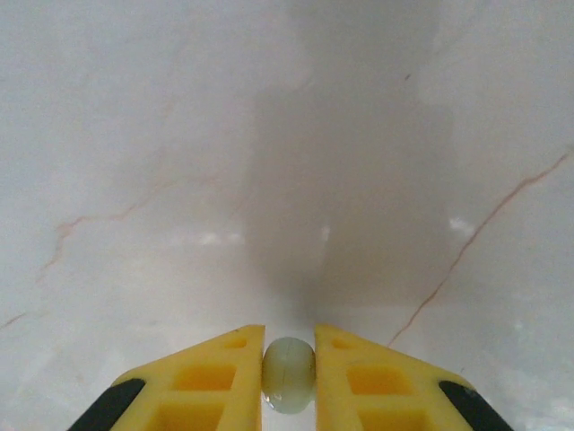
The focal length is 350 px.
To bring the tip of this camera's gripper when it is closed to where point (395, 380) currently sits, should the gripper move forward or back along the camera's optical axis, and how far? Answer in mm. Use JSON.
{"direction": "back", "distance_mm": 25}

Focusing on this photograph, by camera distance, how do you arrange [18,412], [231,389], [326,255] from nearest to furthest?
[231,389] < [326,255] < [18,412]

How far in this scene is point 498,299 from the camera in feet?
0.300

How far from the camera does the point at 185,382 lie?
0.070 m

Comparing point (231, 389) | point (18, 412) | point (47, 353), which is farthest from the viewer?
point (18, 412)

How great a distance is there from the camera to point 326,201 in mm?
85

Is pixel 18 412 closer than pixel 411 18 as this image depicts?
No

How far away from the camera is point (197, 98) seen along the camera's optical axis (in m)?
0.078

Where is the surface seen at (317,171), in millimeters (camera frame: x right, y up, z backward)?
(8, 10, -82)

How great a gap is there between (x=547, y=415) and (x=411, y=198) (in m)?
0.090

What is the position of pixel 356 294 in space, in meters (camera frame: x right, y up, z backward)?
(0.020, -0.022, -0.098)

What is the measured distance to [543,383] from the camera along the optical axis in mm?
104

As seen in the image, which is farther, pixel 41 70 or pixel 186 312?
pixel 186 312

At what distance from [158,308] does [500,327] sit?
0.335ft

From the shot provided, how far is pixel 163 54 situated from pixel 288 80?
27 millimetres

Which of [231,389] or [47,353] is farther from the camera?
[47,353]

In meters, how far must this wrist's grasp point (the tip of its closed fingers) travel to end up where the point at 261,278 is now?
0.019

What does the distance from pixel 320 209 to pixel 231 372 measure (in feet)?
0.136

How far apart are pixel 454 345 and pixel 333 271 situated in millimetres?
43

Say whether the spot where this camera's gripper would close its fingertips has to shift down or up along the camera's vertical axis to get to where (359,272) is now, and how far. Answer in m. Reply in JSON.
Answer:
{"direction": "up", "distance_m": 0.018}

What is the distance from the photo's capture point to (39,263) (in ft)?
0.373

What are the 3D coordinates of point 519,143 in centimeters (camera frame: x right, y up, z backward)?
(4.8, 1.5, -7.2)

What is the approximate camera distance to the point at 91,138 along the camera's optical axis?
0.087 metres

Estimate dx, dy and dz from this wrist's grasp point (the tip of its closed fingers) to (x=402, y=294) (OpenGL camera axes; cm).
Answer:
(3.0, 1.2, -0.2)

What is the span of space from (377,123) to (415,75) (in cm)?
1.2

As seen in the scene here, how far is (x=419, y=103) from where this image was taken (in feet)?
0.233

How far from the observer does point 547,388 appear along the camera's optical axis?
104 mm
